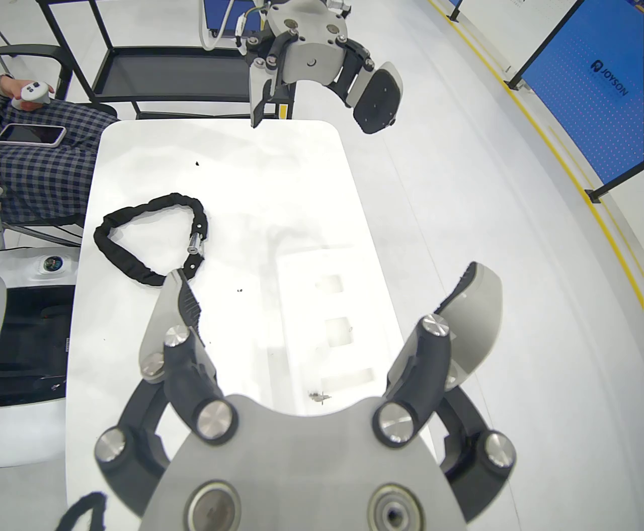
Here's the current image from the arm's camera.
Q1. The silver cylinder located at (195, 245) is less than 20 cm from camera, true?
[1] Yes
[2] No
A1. 2

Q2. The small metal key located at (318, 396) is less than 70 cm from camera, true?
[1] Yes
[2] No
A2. 1

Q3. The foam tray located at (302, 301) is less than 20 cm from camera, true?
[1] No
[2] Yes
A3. 1

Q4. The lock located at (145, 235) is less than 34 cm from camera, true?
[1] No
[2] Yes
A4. 1

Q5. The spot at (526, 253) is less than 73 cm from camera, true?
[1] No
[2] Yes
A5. 1

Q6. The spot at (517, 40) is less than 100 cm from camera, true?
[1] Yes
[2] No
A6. 2

